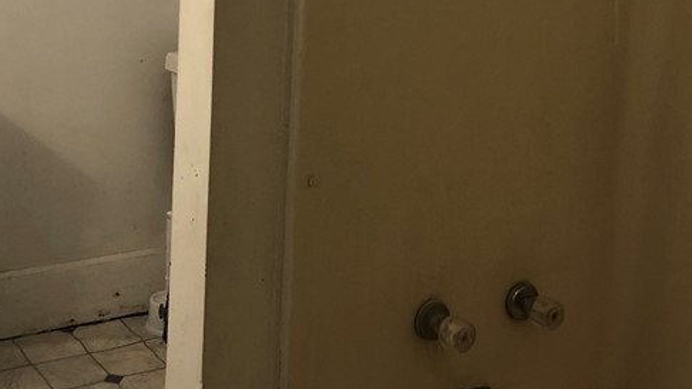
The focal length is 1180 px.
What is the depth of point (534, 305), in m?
2.121
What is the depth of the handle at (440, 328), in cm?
205.2
